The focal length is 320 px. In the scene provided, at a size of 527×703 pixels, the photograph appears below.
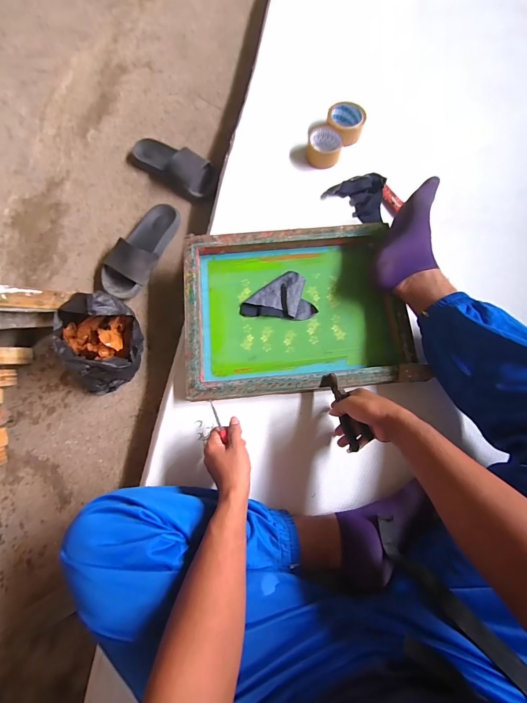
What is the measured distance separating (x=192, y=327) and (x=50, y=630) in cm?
62.1

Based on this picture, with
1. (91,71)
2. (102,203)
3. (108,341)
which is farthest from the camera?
(91,71)

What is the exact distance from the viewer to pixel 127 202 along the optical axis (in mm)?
860

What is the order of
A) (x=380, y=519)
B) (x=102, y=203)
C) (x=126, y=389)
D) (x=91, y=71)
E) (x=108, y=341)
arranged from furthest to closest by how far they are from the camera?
(x=91, y=71), (x=102, y=203), (x=126, y=389), (x=108, y=341), (x=380, y=519)

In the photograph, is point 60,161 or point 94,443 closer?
point 94,443

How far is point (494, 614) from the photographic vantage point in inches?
15.39

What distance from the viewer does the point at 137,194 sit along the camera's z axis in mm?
869

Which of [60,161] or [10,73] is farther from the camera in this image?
[10,73]

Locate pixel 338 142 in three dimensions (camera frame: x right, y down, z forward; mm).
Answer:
(181, -501, 773)

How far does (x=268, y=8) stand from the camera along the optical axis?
3.150ft

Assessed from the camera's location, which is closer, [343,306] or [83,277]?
[343,306]

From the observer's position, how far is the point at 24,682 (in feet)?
1.893

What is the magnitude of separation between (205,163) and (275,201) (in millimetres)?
229

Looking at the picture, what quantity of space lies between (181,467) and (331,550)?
300 millimetres

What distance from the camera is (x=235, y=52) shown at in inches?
38.35

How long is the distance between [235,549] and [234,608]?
0.065 metres

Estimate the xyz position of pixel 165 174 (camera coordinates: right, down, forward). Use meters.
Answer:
(-0.258, -0.464, 0.844)

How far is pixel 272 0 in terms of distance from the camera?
96.7 cm

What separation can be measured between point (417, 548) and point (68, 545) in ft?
1.649

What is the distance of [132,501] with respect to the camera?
0.492 meters

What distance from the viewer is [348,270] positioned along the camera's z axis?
71.7 centimetres

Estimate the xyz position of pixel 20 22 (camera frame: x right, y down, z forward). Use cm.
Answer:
(-78.6, -106.5, 104.0)

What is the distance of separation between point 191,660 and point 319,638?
194 millimetres
